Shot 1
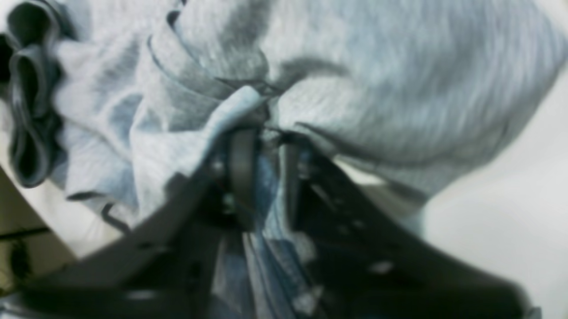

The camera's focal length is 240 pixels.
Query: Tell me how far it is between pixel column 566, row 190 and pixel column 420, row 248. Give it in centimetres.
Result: A straight line from pixel column 566, row 190 to pixel column 420, row 248 would be 5.9 cm long.
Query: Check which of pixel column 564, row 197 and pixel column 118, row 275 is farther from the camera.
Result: Seen from the camera, of pixel column 564, row 197 and pixel column 118, row 275 the further one is pixel column 564, row 197.
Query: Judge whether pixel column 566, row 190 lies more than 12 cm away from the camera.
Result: No.
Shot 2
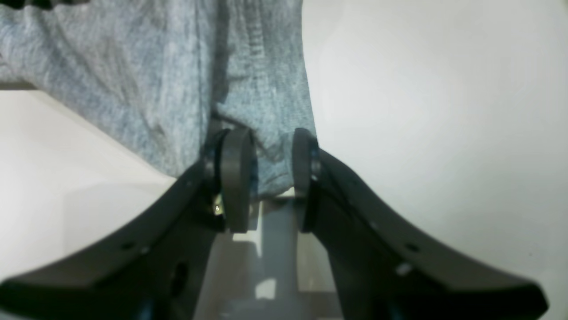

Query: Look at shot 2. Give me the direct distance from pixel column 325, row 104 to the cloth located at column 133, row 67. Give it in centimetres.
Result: Straight-line distance, pixel column 325, row 104 to the cloth located at column 133, row 67: 8.9 cm.
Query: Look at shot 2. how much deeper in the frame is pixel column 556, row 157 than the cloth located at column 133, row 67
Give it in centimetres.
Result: Seen from the camera, pixel column 556, row 157 lies further off than the cloth located at column 133, row 67 by about 2.8 cm.
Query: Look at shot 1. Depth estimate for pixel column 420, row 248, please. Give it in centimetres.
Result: The picture puts pixel column 420, row 248 at a depth of 5.5 cm.
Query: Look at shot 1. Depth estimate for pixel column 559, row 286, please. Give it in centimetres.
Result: Seen from the camera, pixel column 559, row 286 lies at a depth of 7.5 cm.
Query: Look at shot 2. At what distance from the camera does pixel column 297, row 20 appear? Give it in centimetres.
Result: The depth of pixel column 297, row 20 is 11.7 cm.
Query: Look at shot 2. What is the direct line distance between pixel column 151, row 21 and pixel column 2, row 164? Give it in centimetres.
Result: Between pixel column 151, row 21 and pixel column 2, row 164, the distance is 10.4 cm.
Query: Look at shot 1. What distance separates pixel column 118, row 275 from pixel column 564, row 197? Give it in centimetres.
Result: Straight-line distance, pixel column 118, row 275 to pixel column 564, row 197: 12.2 cm.
